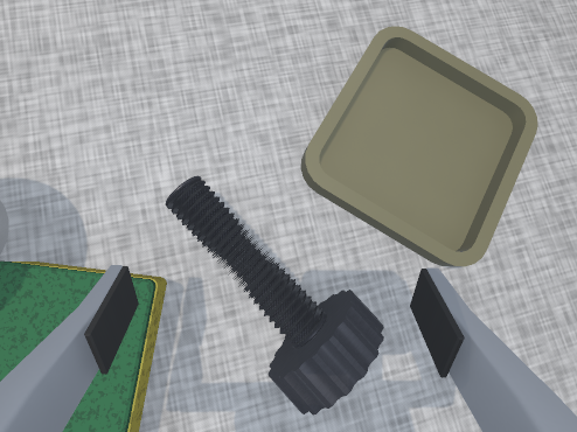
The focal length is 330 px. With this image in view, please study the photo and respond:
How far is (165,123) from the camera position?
0.555ft

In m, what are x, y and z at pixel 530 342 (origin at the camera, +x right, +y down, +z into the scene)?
(0.123, 0.064, 0.182)

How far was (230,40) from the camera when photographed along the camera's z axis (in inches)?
7.13

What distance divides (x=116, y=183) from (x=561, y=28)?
286 mm

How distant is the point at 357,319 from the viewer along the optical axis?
129 mm

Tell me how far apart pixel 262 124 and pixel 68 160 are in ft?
0.33

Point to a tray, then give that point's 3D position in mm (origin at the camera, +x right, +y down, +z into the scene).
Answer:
[422, 147], at (73, -38, 186)

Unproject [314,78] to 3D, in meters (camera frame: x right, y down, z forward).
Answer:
(0.014, -0.078, 0.185)

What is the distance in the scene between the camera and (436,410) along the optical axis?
170mm

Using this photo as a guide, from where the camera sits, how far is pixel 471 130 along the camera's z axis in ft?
0.63

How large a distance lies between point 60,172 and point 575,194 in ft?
0.92

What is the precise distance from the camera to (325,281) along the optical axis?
0.559 feet

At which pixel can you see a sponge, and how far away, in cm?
[23,324], 12.3 cm

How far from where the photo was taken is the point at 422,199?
0.18 metres

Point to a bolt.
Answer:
(313, 333)

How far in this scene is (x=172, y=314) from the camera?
157 mm

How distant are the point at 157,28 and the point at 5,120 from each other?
9.1cm
